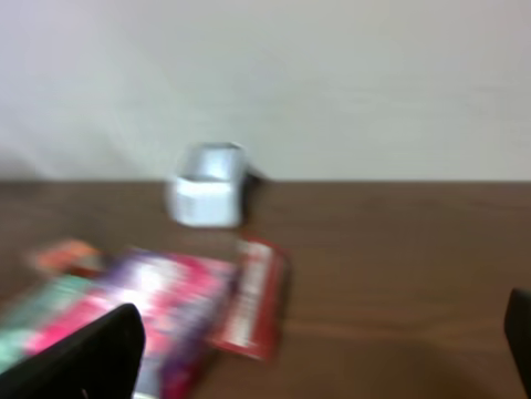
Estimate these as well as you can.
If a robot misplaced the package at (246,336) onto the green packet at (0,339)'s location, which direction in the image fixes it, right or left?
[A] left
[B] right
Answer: B
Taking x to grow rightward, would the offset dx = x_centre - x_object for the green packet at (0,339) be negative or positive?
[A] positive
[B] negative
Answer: A
